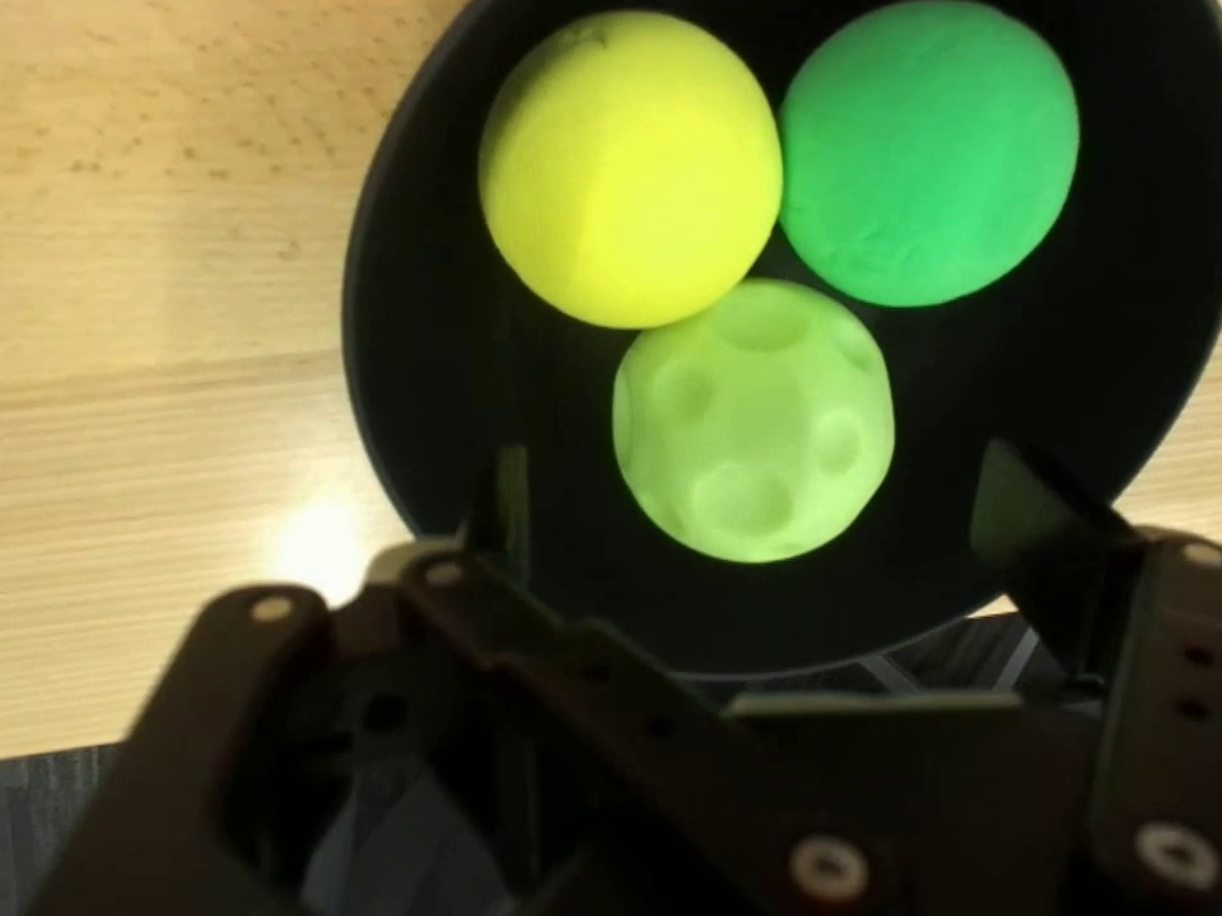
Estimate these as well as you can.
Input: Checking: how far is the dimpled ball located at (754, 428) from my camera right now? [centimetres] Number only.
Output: 19.0
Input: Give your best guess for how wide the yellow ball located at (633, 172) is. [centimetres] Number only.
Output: 5.8
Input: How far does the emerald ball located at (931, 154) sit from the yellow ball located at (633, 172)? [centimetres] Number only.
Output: 5.5
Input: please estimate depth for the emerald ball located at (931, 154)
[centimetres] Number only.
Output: 17.2
